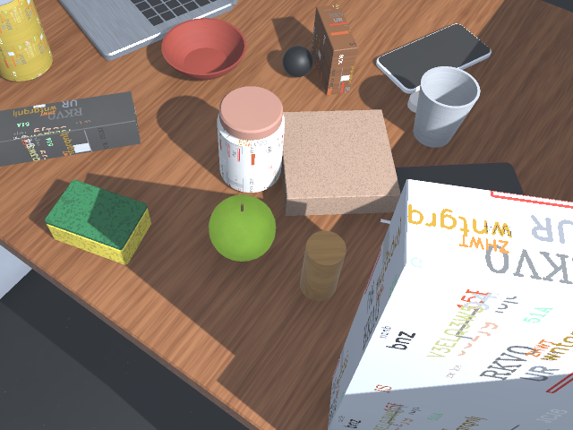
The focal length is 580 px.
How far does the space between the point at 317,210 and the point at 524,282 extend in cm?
38.4

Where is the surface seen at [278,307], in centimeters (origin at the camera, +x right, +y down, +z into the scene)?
(-0.8, 9.3, 58.9)

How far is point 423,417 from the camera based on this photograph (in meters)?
0.451

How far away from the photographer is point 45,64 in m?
0.742

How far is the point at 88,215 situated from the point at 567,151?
565mm

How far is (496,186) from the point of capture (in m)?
0.680

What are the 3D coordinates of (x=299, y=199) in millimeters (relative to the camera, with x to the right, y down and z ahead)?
(14, -17, 625)

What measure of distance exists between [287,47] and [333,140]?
0.205 meters

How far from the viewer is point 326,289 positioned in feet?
1.889

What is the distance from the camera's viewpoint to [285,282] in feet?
1.986

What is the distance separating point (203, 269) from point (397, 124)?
310mm

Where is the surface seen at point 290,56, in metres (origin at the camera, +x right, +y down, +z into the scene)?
(0.005, -0.201, 0.744)

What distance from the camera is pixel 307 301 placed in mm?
595

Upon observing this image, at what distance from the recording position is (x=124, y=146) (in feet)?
2.272

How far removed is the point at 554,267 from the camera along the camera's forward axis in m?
0.275

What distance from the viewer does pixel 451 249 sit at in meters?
0.277

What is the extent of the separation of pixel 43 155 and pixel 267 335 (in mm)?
338

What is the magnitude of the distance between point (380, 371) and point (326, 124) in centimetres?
36.5
